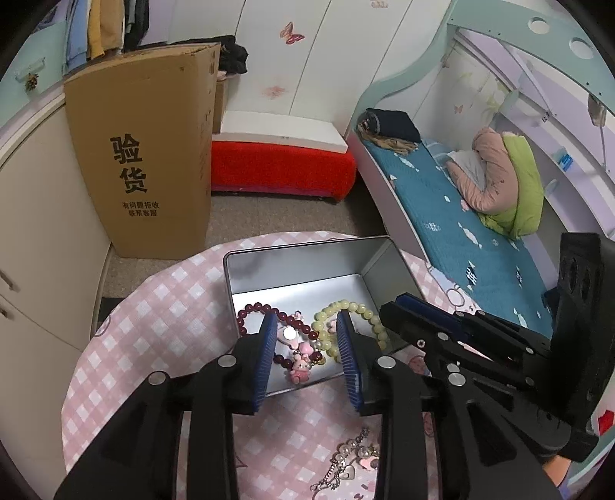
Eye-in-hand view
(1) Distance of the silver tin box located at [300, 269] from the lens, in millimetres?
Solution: 202 mm
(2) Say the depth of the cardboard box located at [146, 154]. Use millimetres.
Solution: 527 mm
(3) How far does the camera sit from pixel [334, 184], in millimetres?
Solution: 1270 mm
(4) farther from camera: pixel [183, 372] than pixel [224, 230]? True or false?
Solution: false
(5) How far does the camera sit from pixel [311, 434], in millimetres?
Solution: 152 mm
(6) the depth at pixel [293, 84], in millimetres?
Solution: 1047 mm
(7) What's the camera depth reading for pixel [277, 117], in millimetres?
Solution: 1151 mm
